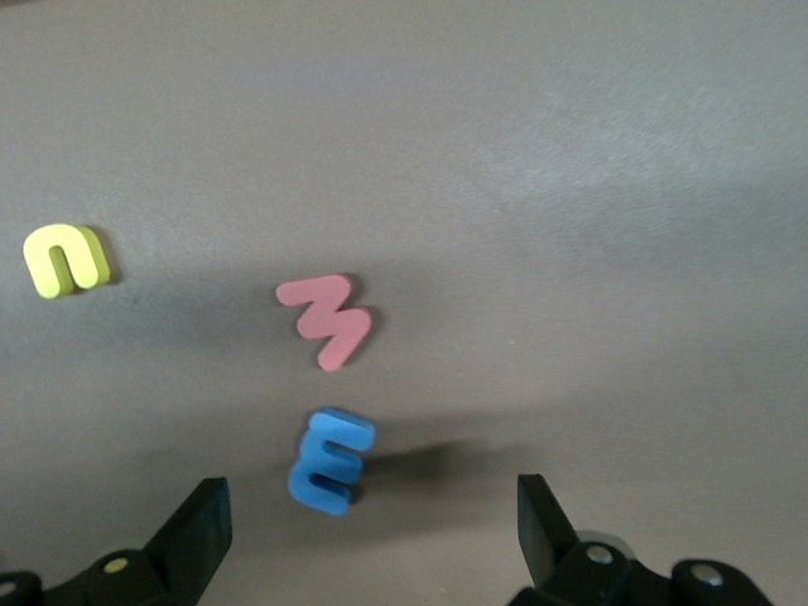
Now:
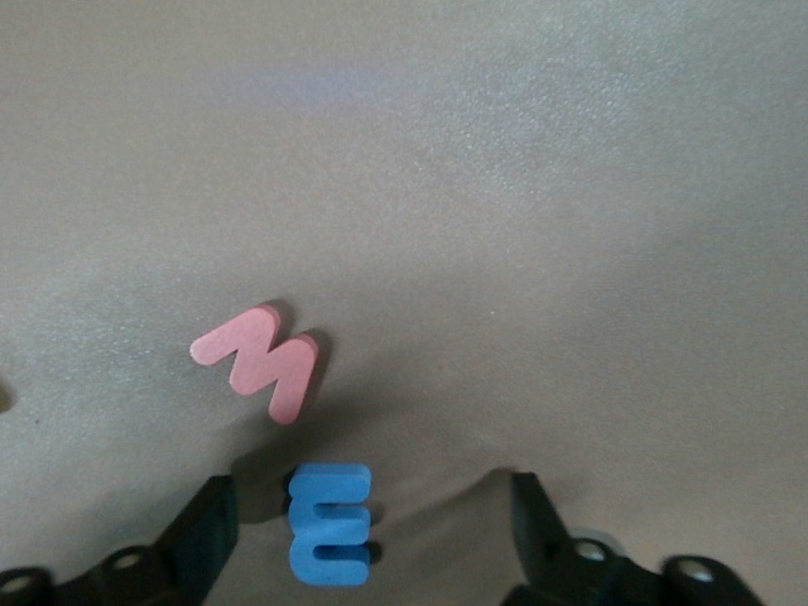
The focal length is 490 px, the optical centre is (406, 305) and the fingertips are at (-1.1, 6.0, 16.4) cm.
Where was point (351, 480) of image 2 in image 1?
[359, 431]
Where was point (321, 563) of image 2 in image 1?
[312, 488]
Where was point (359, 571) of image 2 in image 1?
[339, 504]
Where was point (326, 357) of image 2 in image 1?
[374, 332]
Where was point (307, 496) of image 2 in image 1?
[321, 431]
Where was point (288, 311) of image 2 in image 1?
[359, 286]
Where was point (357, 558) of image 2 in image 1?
[341, 494]
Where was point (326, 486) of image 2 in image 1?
[338, 429]
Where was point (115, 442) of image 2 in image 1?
[187, 339]
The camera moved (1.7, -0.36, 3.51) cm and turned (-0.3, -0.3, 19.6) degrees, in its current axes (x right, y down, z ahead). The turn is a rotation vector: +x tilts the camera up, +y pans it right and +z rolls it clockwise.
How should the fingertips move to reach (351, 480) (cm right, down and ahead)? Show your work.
Same point in image 1: (359, 431)
Lens distortion: small
Without the rotation = (359, 431) rotated by (0.3, 0.3, -19.6) degrees = (406, 436)
Disparity in x = 406 − 351 = 55 px
Pixels from centre = 406 − 406 = 0 px
Depth = (focal length × move right − pixels from centre × move ahead) / disparity = (490 × 1.7 − 0 × 3.51) / 55 = (833 − 0) / 55 = 833 / 55 = 15.1 cm
Right of the camera = (x − centre x) × depth / focal length = (351 − 406) × 15.1 / 490 = -1.7 cm
Down from the camera = (y − centre y) × depth / focal length = (480 − 305) × 15.1 / 490 = 5.4 cm
From the fingertips = (right, down, depth) − fingertips = (-1.7, 5.4, 15.1) − (-1.1, 6.0, 16.4) = (-0.6, -0.6, -1.3) cm
Would closing now pinch that exact spot? yes
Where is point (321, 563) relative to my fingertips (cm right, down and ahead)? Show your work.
Same point in image 1: (312, 488)
Lens distortion: small
Without the rotation = (312, 488) rotated by (0.3, 0.3, -19.6) degrees = (381, 505)
Disparity in x = 381 − 321 = 60 px
Pixels from centre = 381 − 406 = -25 px
Depth = (focal length × move right − pixels from centre × move ahead) / disparity = (490 × 1.7 − (-25) × 3.51) / 60 = (833 − (-87.75)) / 60 = 920.75 / 60 = 15.3 cm
Right of the camera ≈ -2.7 cm
Down from the camera ≈ 8.2 cm
From the fingertips = (right, down, depth) − fingertips = (-2.7, 8.2, 15.3) − (-1.1, 6.0, 16.4) = (-1.6, 2.2, -1.1) cm
Would closing now pinch that exact spot? no
